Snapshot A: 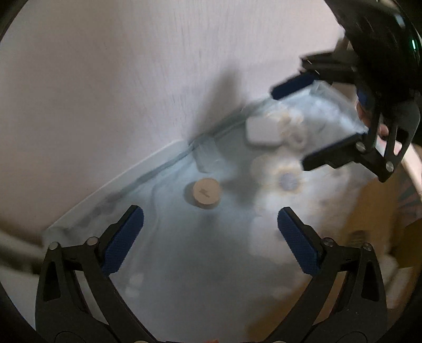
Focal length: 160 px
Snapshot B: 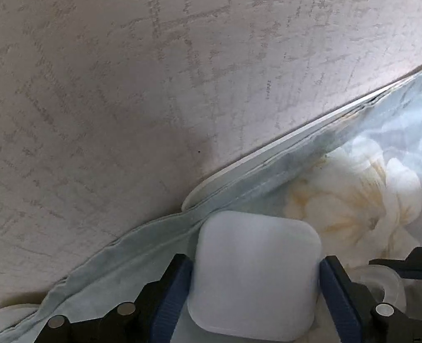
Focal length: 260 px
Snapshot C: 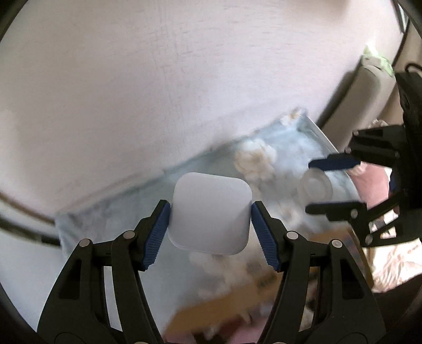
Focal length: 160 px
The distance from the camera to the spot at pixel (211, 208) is 11.5 cm.
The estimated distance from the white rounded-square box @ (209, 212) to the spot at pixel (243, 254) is 18.0 cm.
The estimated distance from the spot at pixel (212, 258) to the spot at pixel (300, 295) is 23.0 cm.
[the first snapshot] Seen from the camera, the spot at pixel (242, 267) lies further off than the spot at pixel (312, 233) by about 10.5 cm.
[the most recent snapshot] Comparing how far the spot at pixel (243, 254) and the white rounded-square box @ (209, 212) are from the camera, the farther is the spot at pixel (243, 254).
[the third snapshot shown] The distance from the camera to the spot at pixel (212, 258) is 24.9 cm.
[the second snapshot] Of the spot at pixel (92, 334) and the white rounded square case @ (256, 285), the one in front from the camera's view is the spot at pixel (92, 334).
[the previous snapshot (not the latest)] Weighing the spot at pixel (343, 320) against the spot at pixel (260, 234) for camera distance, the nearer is the spot at pixel (343, 320).
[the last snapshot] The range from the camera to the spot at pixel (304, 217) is 27.2 cm.
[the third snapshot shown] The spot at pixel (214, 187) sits 12.0 cm from the camera.
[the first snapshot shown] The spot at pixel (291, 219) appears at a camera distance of 9.0 cm.
